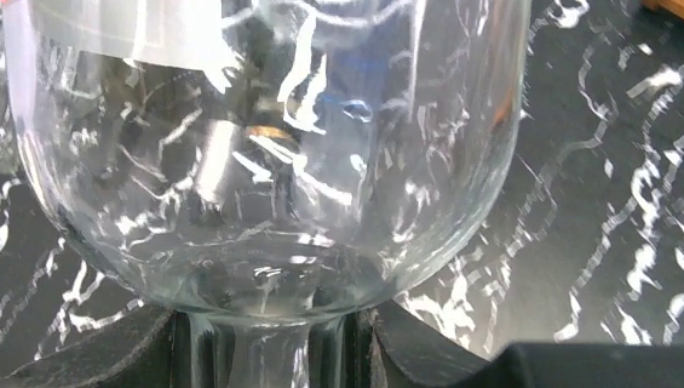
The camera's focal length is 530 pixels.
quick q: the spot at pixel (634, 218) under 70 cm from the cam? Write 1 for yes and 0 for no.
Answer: 1
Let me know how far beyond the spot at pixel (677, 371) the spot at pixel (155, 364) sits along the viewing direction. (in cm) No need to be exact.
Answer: roughly 5 cm
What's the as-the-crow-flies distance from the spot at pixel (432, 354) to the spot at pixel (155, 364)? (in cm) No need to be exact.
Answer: roughly 4 cm
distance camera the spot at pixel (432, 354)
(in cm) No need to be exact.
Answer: roughly 8 cm
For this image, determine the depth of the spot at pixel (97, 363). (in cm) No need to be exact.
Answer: roughly 7 cm
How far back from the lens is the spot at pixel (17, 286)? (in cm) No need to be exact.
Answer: roughly 38 cm
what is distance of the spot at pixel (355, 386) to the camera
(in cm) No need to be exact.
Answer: roughly 10 cm
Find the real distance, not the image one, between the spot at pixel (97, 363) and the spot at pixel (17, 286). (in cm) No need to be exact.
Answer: roughly 38 cm
